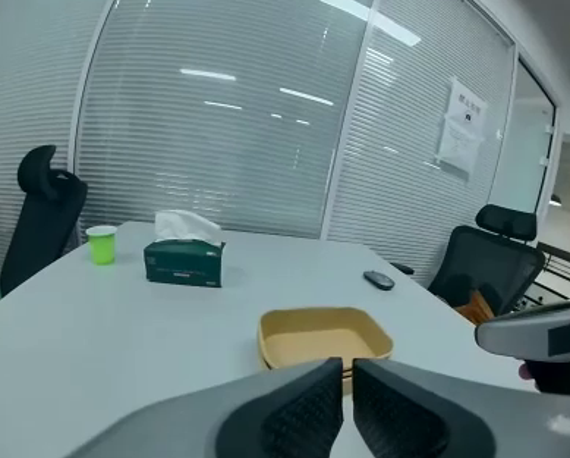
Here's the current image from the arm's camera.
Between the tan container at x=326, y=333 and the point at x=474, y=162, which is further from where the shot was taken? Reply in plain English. It's the point at x=474, y=162.
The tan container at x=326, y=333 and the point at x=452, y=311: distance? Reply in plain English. Looks like 367 mm.
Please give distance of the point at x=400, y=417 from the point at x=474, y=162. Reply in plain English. Best guess: 1454 mm.
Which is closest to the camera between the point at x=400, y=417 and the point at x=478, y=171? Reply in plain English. Looks like the point at x=400, y=417.
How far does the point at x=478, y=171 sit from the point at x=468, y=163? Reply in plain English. Just about 116 mm.
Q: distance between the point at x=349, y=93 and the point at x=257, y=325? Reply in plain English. About 908 mm.
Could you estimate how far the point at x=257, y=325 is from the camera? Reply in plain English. Estimated at 352 mm.
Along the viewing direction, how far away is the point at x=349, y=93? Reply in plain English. Somewhere near 823 mm.
